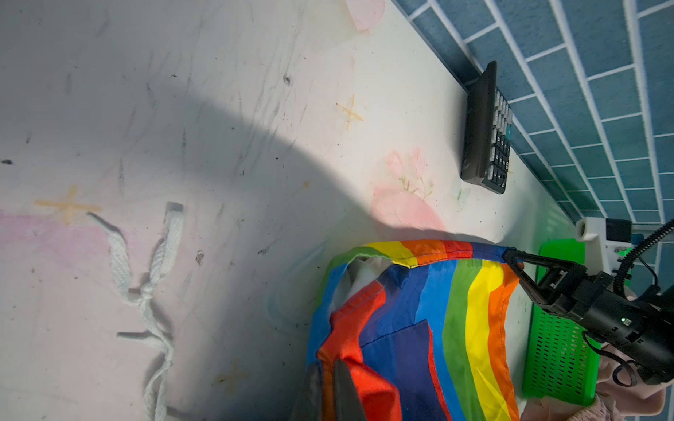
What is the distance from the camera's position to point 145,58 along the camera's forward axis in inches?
5.44

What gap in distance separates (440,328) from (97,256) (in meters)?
0.314

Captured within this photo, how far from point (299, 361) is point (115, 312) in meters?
0.134

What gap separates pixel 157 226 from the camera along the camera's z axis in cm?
14.0

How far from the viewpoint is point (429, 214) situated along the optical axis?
0.987 ft

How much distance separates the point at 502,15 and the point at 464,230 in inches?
8.82

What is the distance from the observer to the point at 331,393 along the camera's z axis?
0.240 feet

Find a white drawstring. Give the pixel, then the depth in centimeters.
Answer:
(144, 298), 13.5 centimeters

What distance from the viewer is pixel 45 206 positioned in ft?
0.370

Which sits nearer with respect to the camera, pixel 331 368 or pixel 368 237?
pixel 331 368

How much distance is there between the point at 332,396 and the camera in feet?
0.236

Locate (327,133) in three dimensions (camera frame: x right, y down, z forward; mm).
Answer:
(-9, -60, 213)

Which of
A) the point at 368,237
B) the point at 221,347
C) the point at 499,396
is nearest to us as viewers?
the point at 221,347

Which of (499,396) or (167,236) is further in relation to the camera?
(499,396)

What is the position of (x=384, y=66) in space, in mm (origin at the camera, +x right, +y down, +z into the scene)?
(46, -130, 252)

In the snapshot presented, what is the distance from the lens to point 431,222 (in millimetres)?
303

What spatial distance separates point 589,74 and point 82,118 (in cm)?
46.1

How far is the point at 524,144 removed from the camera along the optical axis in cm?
44.4
